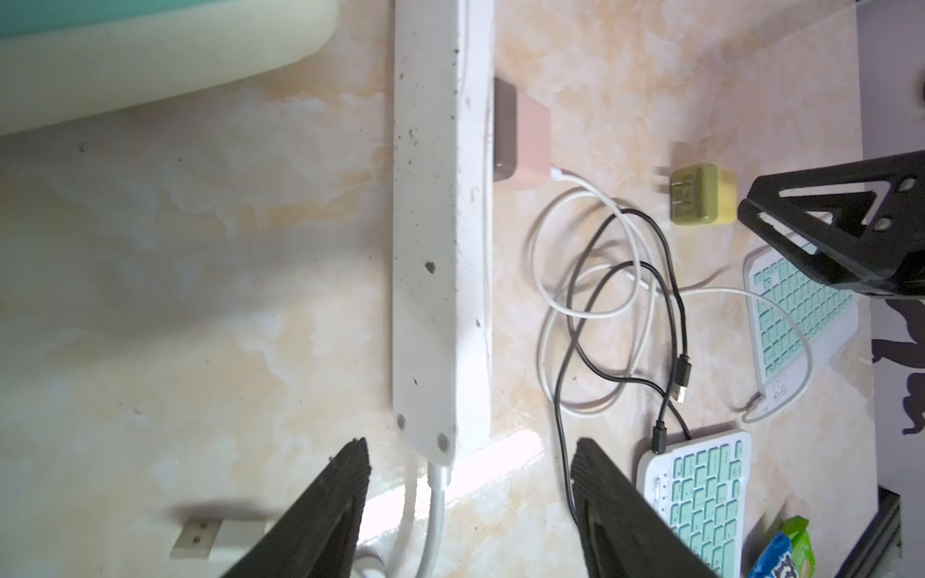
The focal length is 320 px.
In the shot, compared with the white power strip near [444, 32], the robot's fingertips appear lower.
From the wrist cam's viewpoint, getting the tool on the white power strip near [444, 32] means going up.
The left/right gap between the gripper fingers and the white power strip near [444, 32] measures 0.9 cm to the left.
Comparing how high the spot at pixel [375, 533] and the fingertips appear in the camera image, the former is lower.
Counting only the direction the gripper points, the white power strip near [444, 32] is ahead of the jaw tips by 9.8 cm.
